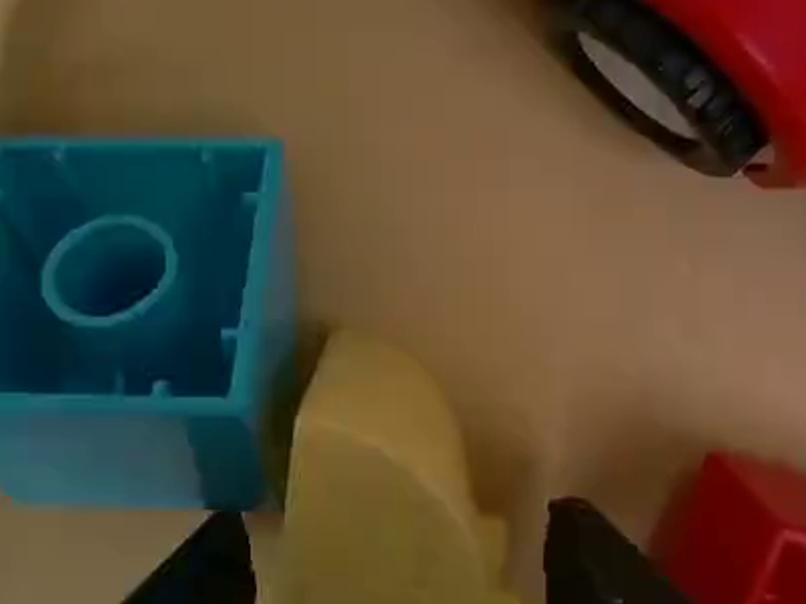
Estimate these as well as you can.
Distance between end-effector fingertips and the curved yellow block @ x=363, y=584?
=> 0.8 in
